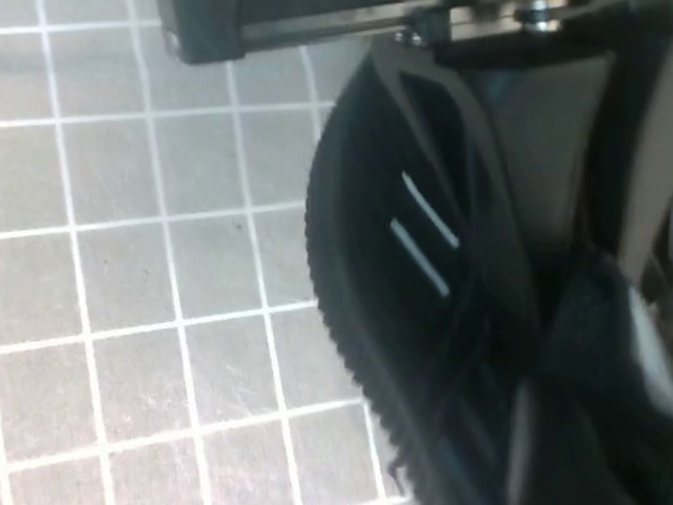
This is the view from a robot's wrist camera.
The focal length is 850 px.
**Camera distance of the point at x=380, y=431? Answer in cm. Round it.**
I'd say 39 centimetres.

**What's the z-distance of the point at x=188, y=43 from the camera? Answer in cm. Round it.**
Approximately 12 centimetres.

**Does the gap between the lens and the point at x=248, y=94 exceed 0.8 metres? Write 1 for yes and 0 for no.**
0

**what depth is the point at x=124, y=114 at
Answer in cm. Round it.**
It's 39 centimetres away.

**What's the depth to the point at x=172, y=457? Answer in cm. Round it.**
About 37 centimetres from the camera.

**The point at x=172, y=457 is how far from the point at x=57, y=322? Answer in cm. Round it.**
It comes to 8 centimetres.

